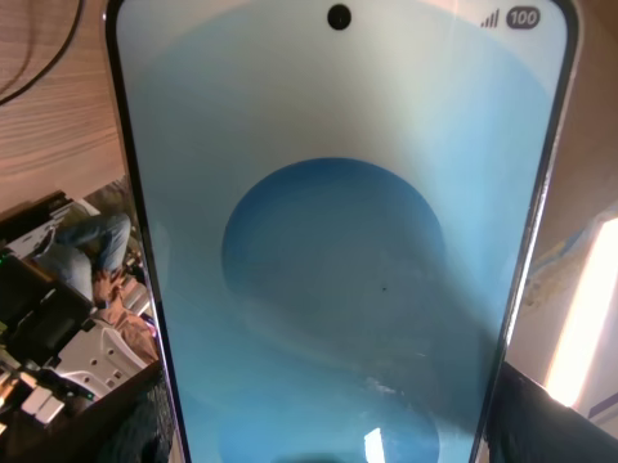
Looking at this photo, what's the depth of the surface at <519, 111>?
6.5cm, roughly.
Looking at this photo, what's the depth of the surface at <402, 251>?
7.6cm, roughly.
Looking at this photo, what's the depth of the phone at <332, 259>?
7.7cm, roughly.
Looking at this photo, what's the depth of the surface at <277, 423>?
9.5cm, roughly.
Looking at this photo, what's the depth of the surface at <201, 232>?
7.6cm, roughly.
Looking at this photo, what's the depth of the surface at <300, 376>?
8.9cm, roughly.
